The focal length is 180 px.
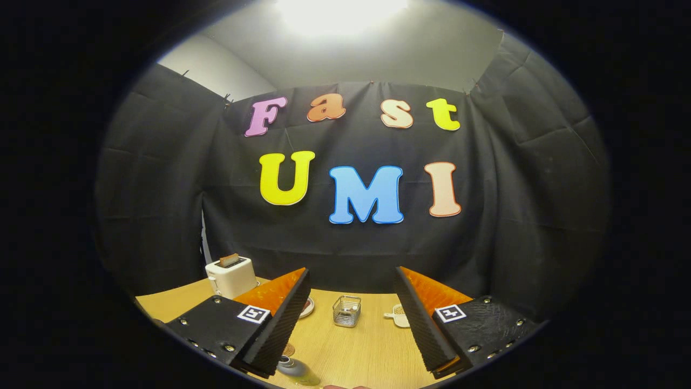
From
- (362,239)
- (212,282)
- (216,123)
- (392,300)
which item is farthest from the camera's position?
(216,123)

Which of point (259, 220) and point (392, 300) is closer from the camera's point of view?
point (392, 300)

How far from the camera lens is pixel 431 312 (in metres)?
0.073

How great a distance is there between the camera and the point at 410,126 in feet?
2.454

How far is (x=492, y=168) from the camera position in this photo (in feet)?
2.066

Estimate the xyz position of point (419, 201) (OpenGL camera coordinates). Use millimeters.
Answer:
(291, 3, -708)

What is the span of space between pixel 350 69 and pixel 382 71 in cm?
31.9

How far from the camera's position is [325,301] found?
582 millimetres

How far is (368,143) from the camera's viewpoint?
758 mm

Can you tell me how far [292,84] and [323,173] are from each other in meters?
1.612

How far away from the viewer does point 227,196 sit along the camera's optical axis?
82.0 cm

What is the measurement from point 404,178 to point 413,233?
10.77 inches

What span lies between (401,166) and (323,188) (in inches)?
14.05

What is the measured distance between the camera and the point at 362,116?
0.778m

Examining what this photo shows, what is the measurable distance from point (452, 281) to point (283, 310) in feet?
2.825

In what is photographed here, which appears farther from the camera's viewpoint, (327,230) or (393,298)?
(327,230)

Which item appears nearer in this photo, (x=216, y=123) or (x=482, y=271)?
(x=482, y=271)

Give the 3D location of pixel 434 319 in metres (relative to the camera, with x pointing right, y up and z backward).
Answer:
(0.044, -0.070, -0.064)

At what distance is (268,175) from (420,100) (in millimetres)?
922

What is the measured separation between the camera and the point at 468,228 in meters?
0.662

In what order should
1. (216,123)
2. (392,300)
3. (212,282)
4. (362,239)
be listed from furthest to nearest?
(216,123) → (362,239) → (392,300) → (212,282)

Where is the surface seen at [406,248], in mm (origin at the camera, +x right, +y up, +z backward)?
(236, -228, -698)

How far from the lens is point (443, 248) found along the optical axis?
0.673 meters
